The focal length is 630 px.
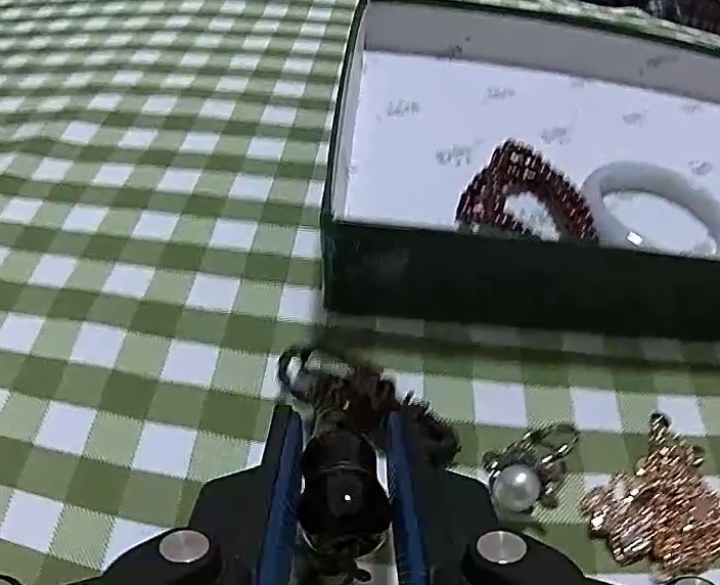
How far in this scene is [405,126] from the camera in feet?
0.904

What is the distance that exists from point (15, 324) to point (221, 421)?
0.077 metres

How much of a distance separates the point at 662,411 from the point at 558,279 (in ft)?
0.170

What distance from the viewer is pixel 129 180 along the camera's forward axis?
0.235 metres

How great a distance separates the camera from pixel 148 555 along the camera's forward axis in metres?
0.072

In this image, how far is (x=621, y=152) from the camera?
276 mm

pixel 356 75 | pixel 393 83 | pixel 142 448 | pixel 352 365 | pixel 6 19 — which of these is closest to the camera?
pixel 142 448

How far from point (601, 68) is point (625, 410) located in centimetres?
24.0

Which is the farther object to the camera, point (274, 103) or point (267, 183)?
point (274, 103)

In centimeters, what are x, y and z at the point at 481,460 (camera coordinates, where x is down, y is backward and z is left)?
(4.4, -15.8, -3.1)

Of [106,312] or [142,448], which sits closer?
[142,448]

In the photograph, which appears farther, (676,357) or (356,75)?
(356,75)

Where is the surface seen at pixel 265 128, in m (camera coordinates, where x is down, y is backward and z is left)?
(-0.072, -0.269, 0.042)

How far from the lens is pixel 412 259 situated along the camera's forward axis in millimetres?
173

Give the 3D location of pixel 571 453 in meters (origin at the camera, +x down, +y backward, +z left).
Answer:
(0.044, -0.160, -0.057)

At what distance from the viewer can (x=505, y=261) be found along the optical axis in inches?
6.75

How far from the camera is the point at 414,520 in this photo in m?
0.084

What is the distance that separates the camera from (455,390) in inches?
6.84

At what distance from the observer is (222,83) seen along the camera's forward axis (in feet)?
0.987

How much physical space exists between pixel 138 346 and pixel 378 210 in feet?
0.324

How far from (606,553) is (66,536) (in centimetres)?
13.1

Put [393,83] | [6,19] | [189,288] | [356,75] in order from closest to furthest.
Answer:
1. [189,288]
2. [356,75]
3. [393,83]
4. [6,19]

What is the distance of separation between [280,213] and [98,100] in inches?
5.15
